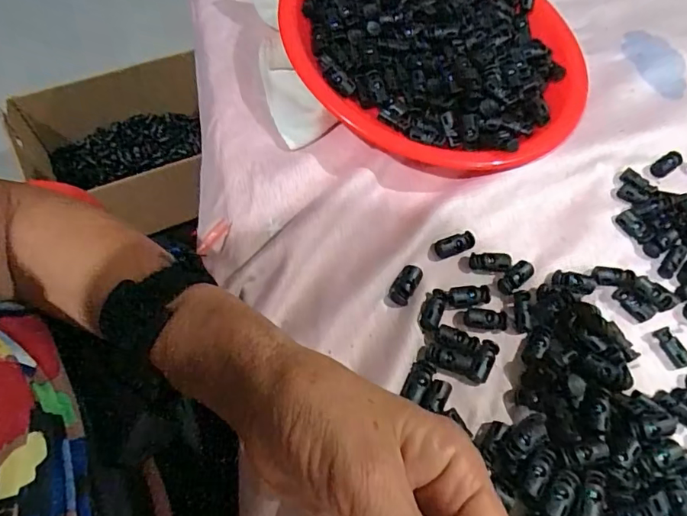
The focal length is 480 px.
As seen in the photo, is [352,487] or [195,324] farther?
[195,324]

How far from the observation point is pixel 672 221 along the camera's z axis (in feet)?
1.175

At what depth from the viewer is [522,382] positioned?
30.3cm

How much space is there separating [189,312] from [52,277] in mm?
95

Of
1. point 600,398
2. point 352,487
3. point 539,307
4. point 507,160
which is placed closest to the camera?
point 352,487

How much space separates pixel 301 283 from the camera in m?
0.316

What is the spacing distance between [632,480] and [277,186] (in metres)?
0.290

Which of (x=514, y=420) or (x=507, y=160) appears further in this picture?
(x=507, y=160)

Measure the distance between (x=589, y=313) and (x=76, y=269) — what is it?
12.11 inches

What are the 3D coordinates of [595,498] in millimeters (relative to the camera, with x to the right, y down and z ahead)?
(139, 132, 265)

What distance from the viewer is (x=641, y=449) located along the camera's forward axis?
0.280 metres

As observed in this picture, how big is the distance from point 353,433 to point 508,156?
259mm

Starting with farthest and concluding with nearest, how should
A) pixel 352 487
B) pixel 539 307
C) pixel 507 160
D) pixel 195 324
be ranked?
1. pixel 507 160
2. pixel 539 307
3. pixel 195 324
4. pixel 352 487

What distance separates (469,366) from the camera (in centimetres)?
30.3

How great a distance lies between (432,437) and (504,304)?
17.1 centimetres

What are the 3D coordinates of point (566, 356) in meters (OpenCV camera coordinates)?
(0.141, 0.062, 0.306)

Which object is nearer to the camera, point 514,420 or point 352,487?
point 352,487

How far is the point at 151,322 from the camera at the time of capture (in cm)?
24.5

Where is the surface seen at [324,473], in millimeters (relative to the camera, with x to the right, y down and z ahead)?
(-7, 75, 168)

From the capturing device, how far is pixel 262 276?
316 mm

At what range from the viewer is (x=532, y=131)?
376 mm

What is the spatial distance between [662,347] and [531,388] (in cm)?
10.2

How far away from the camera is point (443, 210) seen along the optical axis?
35.2cm
